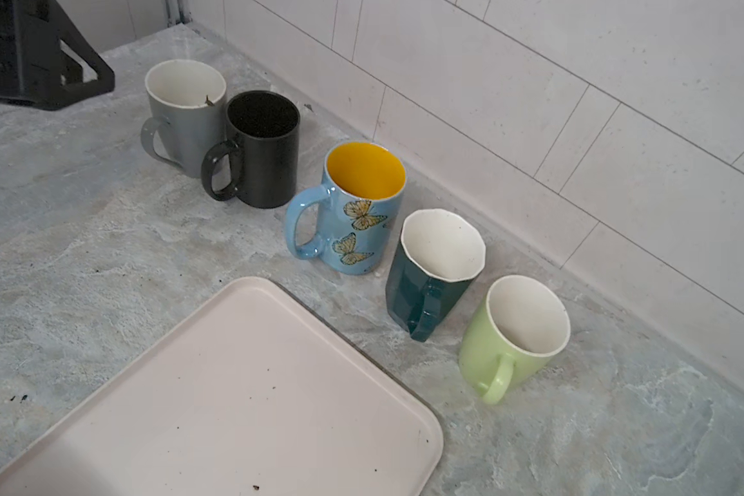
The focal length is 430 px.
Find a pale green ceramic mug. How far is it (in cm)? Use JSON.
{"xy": [500, 353], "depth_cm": 38.9}
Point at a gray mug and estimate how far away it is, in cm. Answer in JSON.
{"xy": [187, 87], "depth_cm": 50.4}
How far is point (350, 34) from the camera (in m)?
0.59
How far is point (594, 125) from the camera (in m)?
0.49
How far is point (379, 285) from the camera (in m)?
0.51
